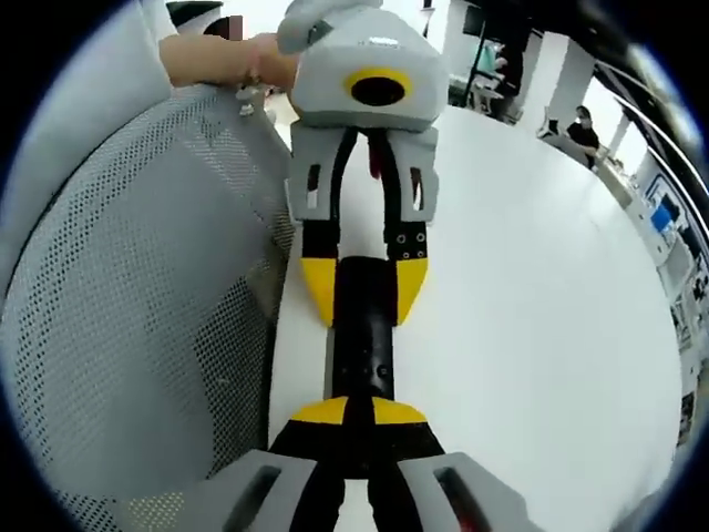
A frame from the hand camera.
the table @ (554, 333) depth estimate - 16 centimetres
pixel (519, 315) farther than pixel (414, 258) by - 3 centimetres
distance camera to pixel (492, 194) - 26 centimetres
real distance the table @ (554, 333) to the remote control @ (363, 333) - 19 centimetres
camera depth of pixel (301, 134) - 12 centimetres
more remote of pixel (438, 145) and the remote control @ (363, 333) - Pixel (438, 145)
